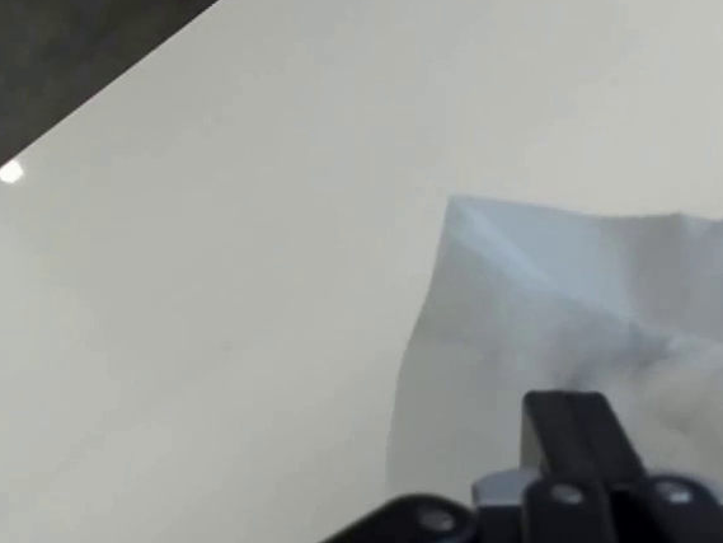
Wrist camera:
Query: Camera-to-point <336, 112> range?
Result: 18.1 inches, roughly.
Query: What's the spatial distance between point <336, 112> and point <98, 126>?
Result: About 4.8 inches.
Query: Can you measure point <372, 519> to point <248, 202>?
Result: It comes to 14.0 inches.
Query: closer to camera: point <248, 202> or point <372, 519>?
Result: The closer one is point <372, 519>.
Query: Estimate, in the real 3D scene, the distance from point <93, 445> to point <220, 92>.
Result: Roughly 7.4 inches in a straight line.
